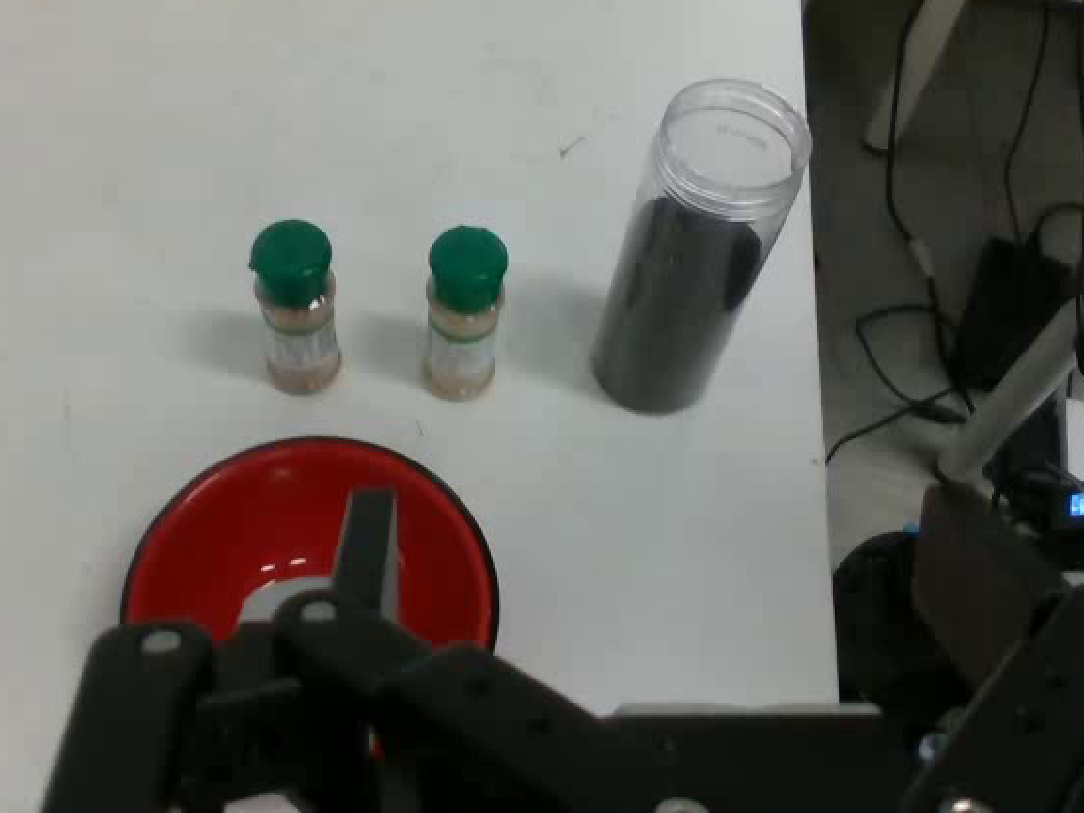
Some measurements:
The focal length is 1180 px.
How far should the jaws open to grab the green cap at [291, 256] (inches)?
1.3 in
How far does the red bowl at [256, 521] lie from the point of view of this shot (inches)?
21.2 in
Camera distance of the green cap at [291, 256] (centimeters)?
53.3 cm
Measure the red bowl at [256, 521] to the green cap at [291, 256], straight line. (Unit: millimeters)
121 mm
